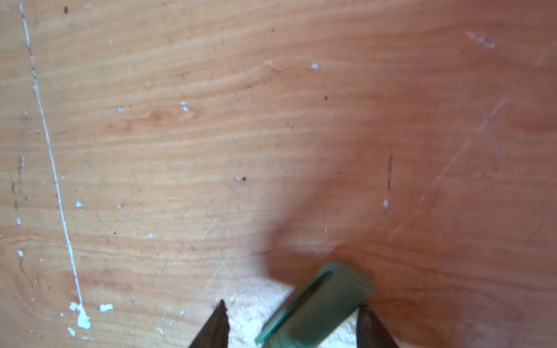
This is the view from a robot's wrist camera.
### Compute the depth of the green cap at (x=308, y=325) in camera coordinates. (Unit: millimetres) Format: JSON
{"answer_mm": 96}

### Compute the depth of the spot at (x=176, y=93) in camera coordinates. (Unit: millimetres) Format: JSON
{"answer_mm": 119}

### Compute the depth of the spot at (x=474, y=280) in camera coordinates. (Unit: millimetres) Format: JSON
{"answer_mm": 84}

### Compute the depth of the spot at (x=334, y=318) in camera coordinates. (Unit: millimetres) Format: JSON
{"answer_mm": 95}

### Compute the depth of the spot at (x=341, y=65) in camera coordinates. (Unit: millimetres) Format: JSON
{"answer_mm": 92}

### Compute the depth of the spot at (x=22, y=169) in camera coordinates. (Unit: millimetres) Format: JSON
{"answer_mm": 166}

